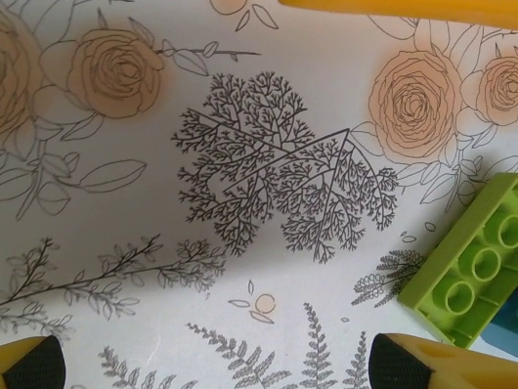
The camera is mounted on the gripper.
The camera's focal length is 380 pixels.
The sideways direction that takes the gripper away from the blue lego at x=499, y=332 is left.
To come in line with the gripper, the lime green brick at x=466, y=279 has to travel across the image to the left.
